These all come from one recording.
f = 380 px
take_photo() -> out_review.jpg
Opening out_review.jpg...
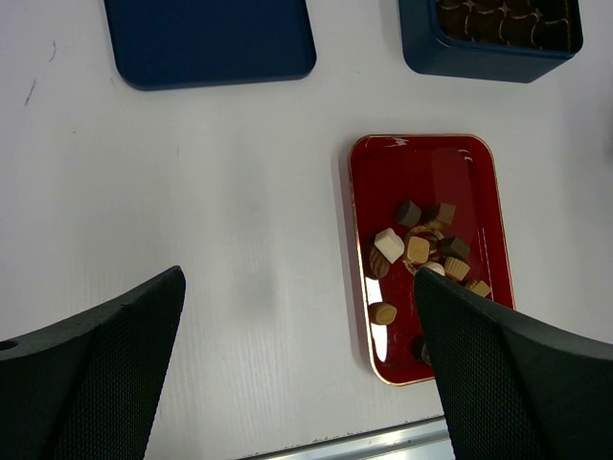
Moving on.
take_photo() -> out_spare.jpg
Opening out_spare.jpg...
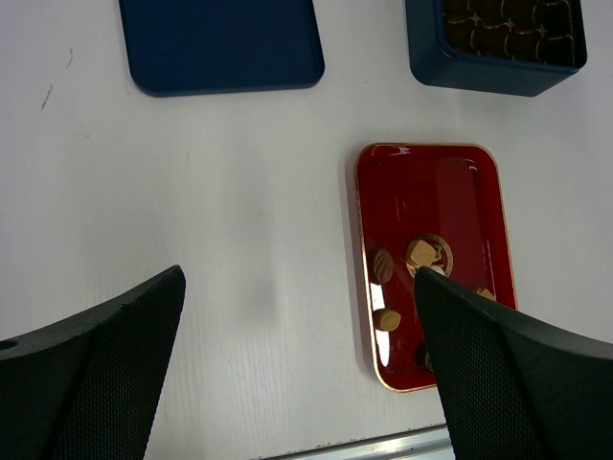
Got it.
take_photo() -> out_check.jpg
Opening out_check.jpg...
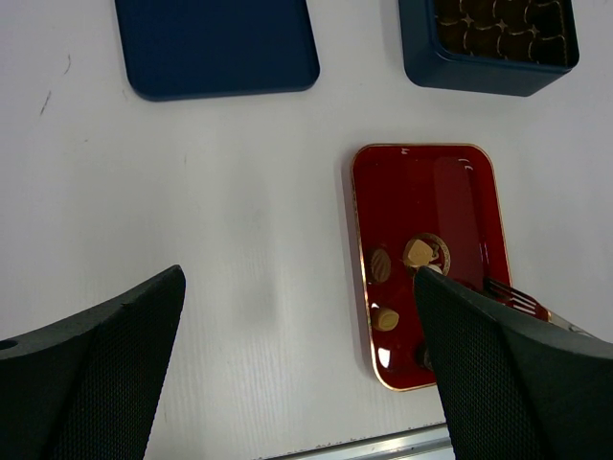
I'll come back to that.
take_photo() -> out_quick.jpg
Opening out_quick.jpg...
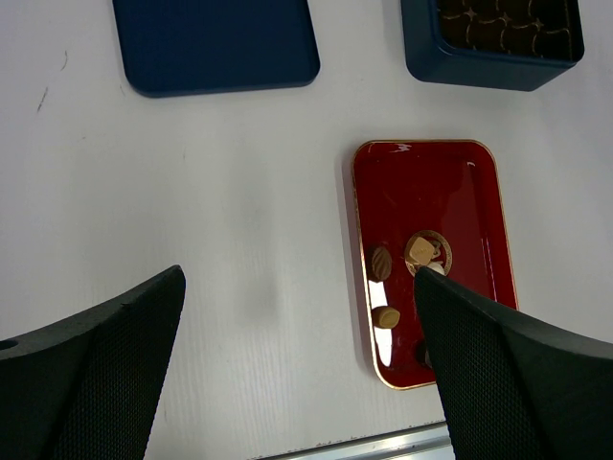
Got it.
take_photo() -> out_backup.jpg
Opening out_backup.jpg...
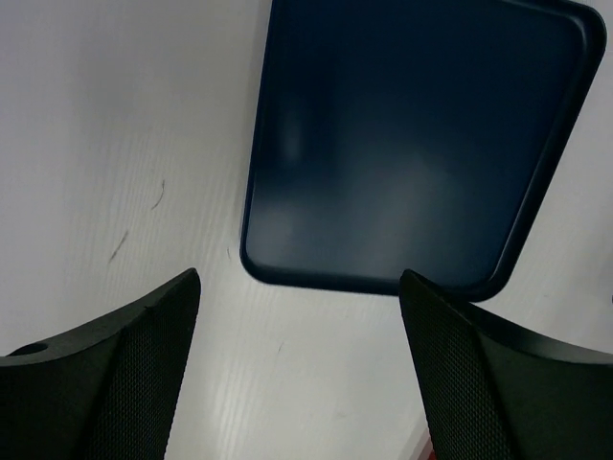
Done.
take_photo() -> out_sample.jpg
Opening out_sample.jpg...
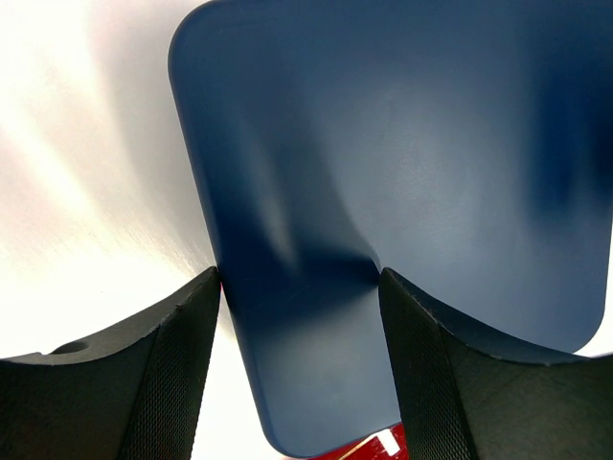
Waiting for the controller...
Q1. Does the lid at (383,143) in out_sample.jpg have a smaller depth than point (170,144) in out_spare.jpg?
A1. Yes

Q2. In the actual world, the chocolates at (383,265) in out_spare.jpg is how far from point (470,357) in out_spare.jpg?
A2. 261 mm

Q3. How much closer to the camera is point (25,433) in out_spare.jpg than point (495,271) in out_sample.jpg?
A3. 100 mm

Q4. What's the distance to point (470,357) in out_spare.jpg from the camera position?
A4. 101 mm

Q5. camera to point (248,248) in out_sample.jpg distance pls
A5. 134 mm

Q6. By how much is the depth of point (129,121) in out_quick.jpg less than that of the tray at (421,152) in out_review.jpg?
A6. 62 mm

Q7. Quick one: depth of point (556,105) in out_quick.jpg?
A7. 459 mm

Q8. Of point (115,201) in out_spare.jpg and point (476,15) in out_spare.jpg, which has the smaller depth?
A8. Point (115,201) in out_spare.jpg

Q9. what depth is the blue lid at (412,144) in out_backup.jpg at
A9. 230 mm

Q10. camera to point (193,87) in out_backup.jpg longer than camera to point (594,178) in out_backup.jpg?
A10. No

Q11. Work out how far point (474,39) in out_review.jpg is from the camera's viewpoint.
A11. 382 mm

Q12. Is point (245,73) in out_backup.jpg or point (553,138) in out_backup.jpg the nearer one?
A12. Point (245,73) in out_backup.jpg

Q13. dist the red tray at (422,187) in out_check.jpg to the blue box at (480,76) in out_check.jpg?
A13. 137 mm

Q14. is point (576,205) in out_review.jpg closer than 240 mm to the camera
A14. No

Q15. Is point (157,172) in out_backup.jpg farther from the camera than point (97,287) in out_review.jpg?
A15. No

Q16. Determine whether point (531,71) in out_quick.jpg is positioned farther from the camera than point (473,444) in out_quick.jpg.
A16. Yes

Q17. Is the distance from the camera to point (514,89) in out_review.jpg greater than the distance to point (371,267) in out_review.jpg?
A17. Yes

